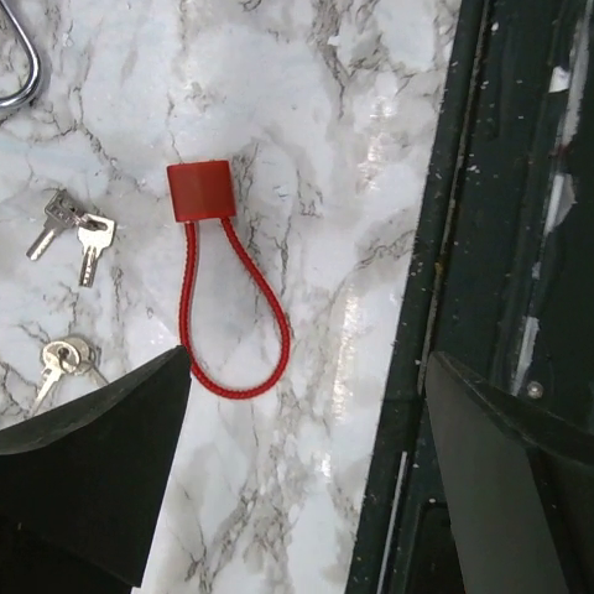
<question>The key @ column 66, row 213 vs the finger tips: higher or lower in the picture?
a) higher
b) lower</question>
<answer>a) higher</answer>
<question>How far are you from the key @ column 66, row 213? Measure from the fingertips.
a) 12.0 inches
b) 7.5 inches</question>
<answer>b) 7.5 inches</answer>
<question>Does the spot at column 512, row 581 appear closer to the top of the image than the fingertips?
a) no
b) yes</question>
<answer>a) no</answer>
